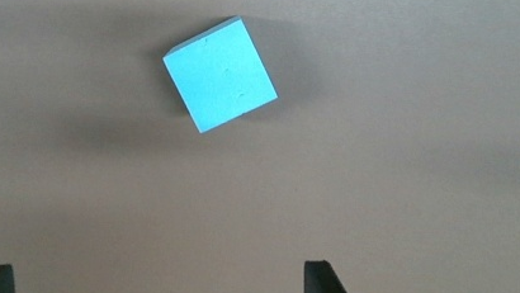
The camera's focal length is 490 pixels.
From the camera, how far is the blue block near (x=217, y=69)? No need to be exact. Estimated at 329 millimetres.
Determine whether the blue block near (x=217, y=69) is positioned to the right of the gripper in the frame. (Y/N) Y.
